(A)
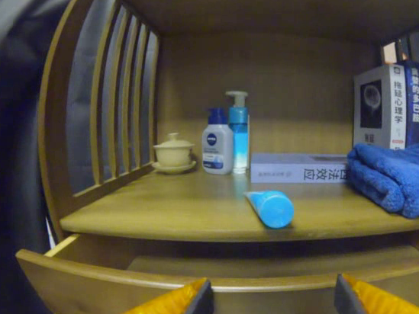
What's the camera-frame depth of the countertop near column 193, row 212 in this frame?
262 millimetres

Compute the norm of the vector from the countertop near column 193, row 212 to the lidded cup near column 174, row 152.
233 millimetres

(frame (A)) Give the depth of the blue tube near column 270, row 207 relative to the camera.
199 millimetres

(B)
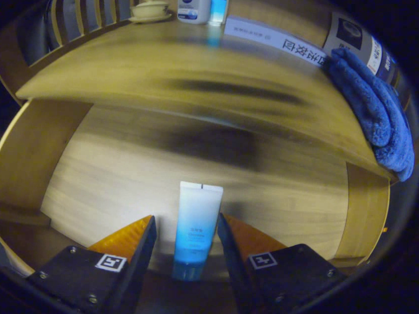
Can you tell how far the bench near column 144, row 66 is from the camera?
97 millimetres

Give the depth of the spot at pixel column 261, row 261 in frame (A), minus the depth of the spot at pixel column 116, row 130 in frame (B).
121 millimetres

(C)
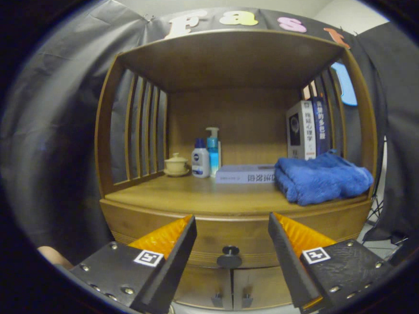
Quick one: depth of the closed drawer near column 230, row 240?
206 millimetres

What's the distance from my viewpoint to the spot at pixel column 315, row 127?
338 millimetres

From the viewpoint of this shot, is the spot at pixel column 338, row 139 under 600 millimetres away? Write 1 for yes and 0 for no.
1

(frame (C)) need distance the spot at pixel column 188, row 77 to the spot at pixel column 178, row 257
526 millimetres

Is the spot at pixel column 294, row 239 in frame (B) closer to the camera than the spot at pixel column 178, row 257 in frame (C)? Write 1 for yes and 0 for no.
0

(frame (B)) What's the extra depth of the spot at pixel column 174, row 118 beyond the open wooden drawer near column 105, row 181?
52 millimetres

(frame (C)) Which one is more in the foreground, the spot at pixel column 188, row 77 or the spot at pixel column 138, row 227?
The spot at pixel column 138, row 227

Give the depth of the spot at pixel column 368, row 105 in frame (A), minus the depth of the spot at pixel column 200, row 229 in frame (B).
298 millimetres

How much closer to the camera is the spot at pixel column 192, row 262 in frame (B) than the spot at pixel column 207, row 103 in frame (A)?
441 millimetres

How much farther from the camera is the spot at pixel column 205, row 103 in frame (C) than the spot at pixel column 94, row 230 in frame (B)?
436 millimetres

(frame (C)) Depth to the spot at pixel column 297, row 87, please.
463 millimetres

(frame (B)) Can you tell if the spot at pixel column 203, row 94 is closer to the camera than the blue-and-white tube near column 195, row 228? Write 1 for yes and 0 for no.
1

